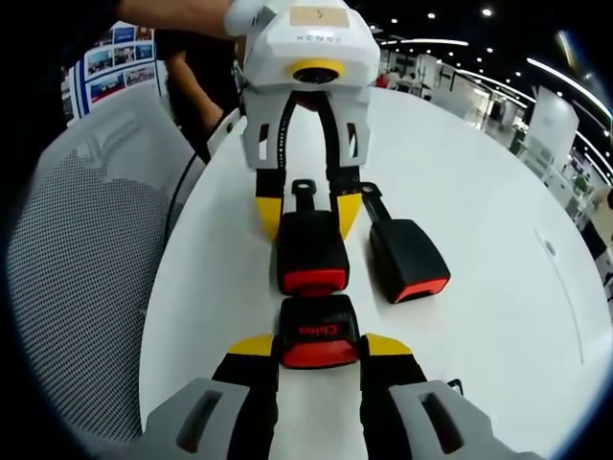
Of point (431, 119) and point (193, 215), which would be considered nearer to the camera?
point (193, 215)

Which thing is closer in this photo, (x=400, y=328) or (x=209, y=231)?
(x=400, y=328)

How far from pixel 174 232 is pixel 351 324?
20.7 cm

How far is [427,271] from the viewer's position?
0.131m

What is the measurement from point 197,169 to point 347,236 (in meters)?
0.271

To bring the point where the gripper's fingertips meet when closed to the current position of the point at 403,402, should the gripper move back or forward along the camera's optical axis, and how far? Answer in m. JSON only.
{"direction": "back", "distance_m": 0.080}

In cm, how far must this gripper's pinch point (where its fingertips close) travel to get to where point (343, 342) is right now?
2.9

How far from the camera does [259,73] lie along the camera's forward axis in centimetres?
8.1

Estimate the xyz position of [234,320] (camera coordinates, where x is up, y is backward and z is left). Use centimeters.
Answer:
(-6.2, -13.5, 6.0)

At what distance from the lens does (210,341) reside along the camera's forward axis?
0.122m

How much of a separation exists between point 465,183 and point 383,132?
0.717 feet

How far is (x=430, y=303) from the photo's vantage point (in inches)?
5.68

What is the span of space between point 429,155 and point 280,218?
1.123 ft

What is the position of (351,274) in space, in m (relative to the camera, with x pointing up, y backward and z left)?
(-0.030, -0.164, -0.030)

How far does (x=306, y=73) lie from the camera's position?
79 mm

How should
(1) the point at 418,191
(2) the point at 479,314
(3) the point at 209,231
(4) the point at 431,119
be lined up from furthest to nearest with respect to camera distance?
(4) the point at 431,119 → (1) the point at 418,191 → (3) the point at 209,231 → (2) the point at 479,314

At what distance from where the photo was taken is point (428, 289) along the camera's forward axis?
0.447 feet

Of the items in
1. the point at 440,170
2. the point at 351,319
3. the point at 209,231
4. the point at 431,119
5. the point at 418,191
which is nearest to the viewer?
the point at 351,319

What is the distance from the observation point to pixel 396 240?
153mm

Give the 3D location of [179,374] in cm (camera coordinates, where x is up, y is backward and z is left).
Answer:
(-10.1, -10.1, 10.0)

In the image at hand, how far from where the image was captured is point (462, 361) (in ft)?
0.351

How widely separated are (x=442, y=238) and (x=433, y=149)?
284 mm

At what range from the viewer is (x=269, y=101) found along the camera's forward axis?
117 mm

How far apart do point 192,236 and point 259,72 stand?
17.2 cm

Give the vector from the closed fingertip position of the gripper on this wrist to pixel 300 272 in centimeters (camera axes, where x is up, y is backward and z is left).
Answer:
(4.0, -0.4, 1.3)

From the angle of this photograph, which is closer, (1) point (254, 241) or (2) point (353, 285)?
(2) point (353, 285)

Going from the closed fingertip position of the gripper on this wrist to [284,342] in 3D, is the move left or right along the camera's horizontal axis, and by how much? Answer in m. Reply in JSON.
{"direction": "left", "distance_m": 0.020}
